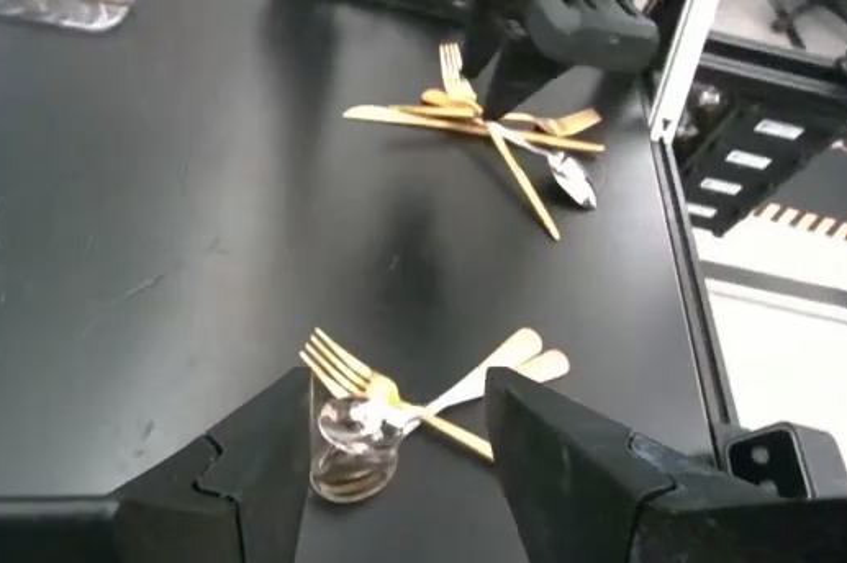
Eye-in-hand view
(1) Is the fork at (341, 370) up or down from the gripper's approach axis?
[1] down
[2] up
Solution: [1] down
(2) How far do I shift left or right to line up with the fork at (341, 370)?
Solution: Left: 1.7 cm.
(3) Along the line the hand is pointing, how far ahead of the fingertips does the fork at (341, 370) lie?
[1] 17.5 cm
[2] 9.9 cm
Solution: [1] 17.5 cm
